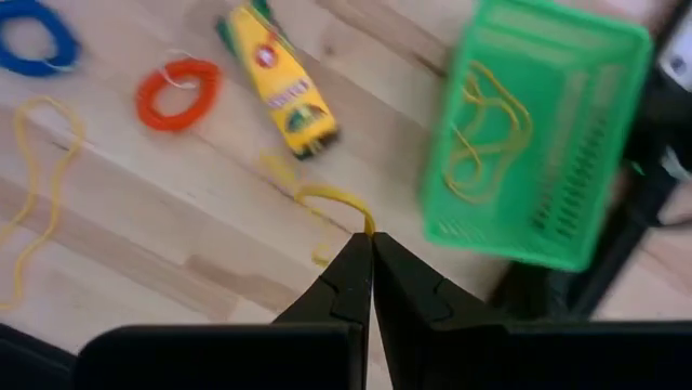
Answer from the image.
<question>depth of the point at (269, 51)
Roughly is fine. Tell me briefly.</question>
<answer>Estimated at 23 cm.</answer>
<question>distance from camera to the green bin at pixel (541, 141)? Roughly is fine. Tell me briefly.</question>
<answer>The green bin at pixel (541, 141) sits about 27 cm away.</answer>
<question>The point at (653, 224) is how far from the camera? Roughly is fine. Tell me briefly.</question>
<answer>I'd estimate 27 cm.</answer>
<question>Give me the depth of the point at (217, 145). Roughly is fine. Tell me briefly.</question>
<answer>It's roughly 25 cm from the lens.</answer>
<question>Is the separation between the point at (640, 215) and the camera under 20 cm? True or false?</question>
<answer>false</answer>
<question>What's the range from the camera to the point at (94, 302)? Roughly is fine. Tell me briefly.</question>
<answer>Depth: 25 cm.</answer>
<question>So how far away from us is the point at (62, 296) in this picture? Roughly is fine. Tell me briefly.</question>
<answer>That's 25 cm.</answer>
